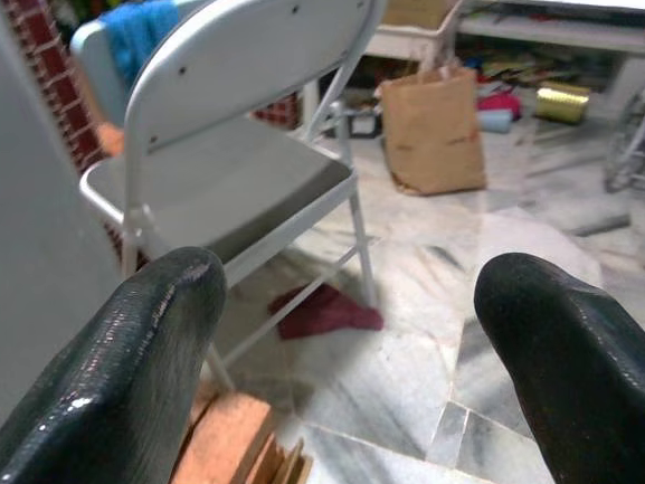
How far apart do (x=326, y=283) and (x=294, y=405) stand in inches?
12.85

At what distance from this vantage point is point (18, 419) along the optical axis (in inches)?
2.19

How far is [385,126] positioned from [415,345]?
651mm

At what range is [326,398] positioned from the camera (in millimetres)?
917

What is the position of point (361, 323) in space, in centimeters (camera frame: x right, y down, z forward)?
(8.9, 18.7, 104.3)

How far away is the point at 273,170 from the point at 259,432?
1.444 ft

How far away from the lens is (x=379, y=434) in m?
0.863

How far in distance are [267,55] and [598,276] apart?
1029 mm

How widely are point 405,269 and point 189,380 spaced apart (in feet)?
3.679

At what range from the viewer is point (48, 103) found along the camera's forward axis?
0.770 meters

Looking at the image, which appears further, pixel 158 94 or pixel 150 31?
pixel 150 31

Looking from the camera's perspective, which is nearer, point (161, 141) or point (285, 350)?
point (161, 141)

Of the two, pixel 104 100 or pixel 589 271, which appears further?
pixel 589 271

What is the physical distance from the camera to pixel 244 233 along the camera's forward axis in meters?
0.706

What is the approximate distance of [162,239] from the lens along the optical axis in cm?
67.6

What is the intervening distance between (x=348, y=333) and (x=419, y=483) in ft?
1.111

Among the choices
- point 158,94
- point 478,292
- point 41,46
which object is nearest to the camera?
point 478,292

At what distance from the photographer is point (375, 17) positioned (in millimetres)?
654

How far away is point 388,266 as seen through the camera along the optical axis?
1.187m

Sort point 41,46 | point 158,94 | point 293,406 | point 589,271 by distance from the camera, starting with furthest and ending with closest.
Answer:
1. point 589,271
2. point 293,406
3. point 41,46
4. point 158,94

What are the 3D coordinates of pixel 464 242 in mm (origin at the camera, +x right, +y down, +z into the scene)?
(390, 1, 1253)

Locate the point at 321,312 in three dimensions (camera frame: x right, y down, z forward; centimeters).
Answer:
(-0.3, 16.5, 106.8)

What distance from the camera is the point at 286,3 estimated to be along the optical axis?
481 mm
